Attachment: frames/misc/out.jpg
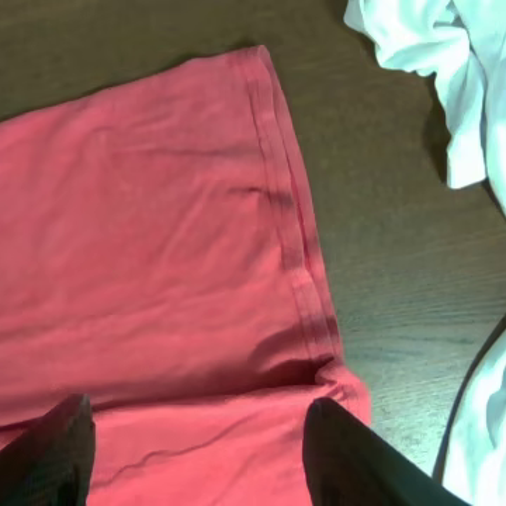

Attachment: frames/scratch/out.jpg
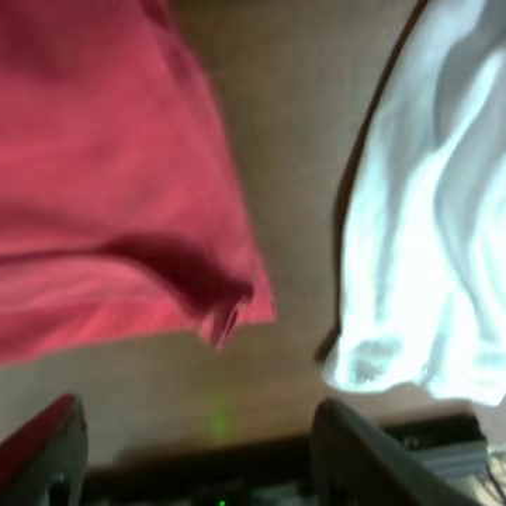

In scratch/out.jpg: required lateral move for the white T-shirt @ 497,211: right
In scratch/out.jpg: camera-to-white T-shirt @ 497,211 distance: 18 centimetres
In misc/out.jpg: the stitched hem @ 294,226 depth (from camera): 29 centimetres
